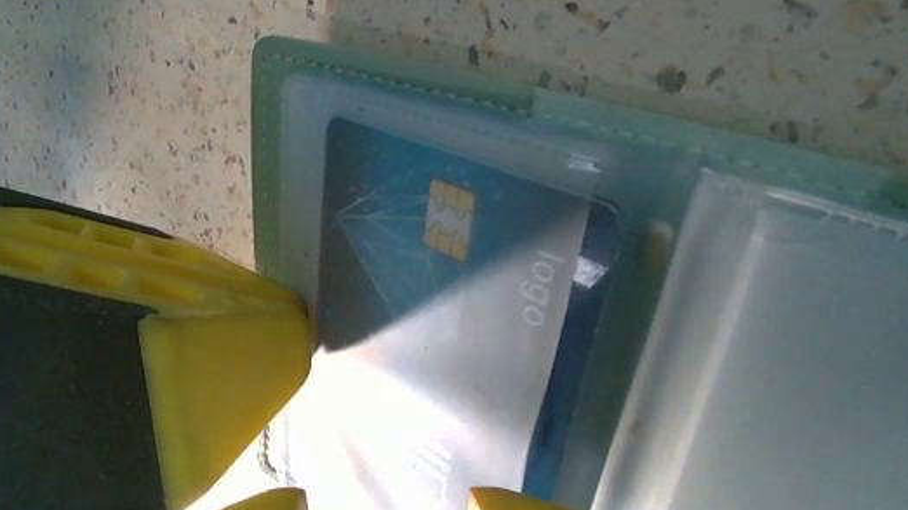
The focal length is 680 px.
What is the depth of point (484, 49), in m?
0.104
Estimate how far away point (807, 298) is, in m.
0.075
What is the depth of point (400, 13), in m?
0.113
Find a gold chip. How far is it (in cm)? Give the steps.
Location: (453, 214)
Edges: (444, 253), (454, 186)
Size in pixels = √((454 - 444)² + (253 - 186)²) = 68 px
Physical size ≈ 1.1 cm
Depth = focal length × physical size / size in pixels = 680 × 1.1 / 68 = 11.0 cm
